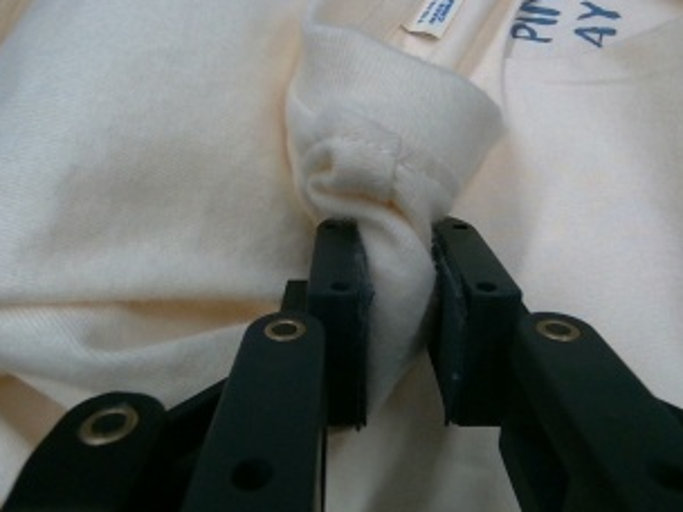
<question>Range to the surface at (371,171) in cm? Just the number.</question>
<answer>9.8</answer>
<question>Range to the surface at (207,322) in cm? Just the number.</question>
<answer>11.3</answer>
<question>Range to the surface at (412,180) in cm? Just the number.</question>
<answer>10.1</answer>
<question>Range to the surface at (279,284) in cm? Just the number.</question>
<answer>11.6</answer>
